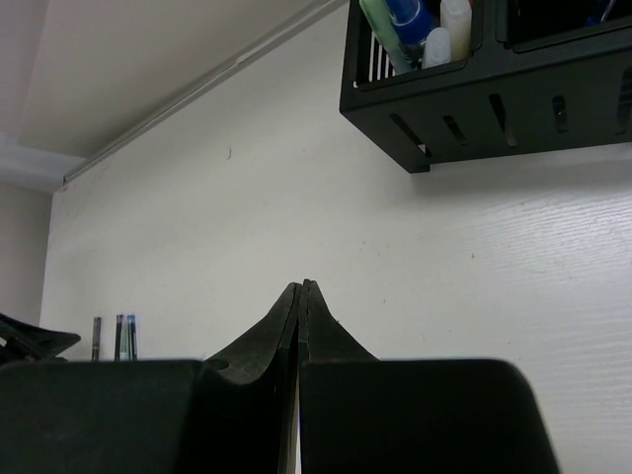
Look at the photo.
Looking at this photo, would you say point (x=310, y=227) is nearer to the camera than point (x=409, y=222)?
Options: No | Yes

No

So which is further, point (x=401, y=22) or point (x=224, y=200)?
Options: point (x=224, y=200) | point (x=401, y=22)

point (x=224, y=200)

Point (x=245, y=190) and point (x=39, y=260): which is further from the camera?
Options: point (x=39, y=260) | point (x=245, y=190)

point (x=39, y=260)

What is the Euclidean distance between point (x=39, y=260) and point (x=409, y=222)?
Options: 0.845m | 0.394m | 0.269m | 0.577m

0.845m

